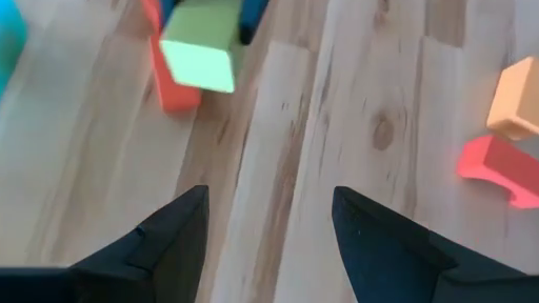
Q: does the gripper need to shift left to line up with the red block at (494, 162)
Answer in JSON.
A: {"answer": false}
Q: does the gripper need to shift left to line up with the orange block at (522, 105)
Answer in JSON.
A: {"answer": false}
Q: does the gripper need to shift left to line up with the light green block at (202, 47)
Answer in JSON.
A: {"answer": true}
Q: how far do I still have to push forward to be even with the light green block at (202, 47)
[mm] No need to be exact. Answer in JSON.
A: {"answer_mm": 44}
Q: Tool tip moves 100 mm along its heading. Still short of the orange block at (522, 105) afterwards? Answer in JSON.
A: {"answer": true}
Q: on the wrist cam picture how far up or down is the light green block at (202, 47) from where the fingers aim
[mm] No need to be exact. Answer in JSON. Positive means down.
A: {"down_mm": -45}
